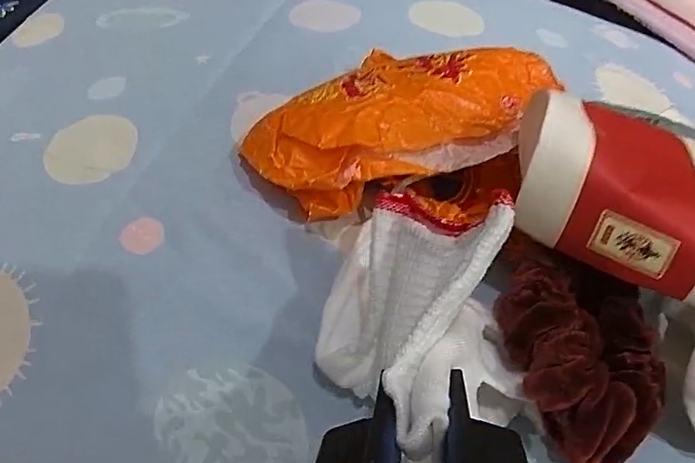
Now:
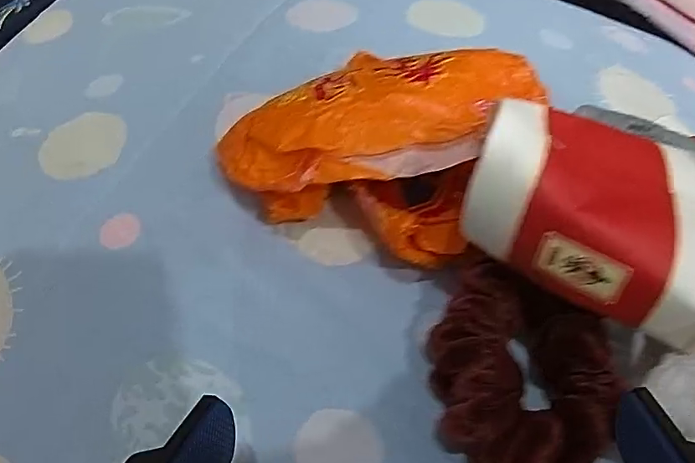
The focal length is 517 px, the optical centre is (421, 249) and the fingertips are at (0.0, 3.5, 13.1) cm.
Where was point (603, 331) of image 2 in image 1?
[641, 310]
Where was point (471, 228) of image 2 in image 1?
[523, 213]
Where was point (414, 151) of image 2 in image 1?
[452, 146]
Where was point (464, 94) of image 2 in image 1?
[491, 90]
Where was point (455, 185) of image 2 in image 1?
[481, 179]
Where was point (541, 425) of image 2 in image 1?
[621, 392]
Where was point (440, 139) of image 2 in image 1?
[476, 134]
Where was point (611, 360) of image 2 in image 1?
[653, 337]
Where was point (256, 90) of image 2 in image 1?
[270, 90]
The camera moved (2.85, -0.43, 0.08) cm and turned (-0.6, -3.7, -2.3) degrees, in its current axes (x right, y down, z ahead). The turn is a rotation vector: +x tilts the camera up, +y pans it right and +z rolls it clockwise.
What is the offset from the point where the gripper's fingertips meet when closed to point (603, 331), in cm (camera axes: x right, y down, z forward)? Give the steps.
In image 1: (641, 310)
Lens distortion: too large to triangulate
Depth by eye ≈ 16.5 cm
Right of the camera ≈ 6.1 cm
Down from the camera ≈ 2.7 cm
From the fingertips = (right, down, depth) − fingertips = (6.1, 2.7, 16.5) − (0.0, 3.5, 13.1) = (6.1, -0.8, 3.4) cm
Would the fingertips close on that exact spot? no
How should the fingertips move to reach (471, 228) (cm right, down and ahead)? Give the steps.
In image 1: (523, 213)
Lens distortion: small
With the camera's turn undone = (523, 213) rotated by (0.6, 3.7, 2.3) degrees = (560, 212)
Disparity in x = 560 − 471 = 89 px
Pixels from centre = 560 − 421 = 139 px
Depth = (focal length × move right − pixels from centre × move ahead) ÷ disparity = (517 × 2.85 − 139 × 0.08) ÷ 89 = (1473.45 − 11.12) ÷ 89 = 1462.33 ÷ 89 = 16.4 cm
Right of the camera = (x − centre x) × depth ÷ focal length = (471 − 421) × 16.4 ÷ 517 = 1.6 cm
Down from the camera = (y − centre y) × depth ÷ focal length = (228 − 249) × 16.4 ÷ 517 = -0.7 cm
From the fingertips = (right, down, depth) − fingertips = (1.6, -0.7, 16.4) − (0.0, 3.5, 13.1) = (1.6, -4.2, 3.3) cm
Would the fingertips close on that exact spot? no
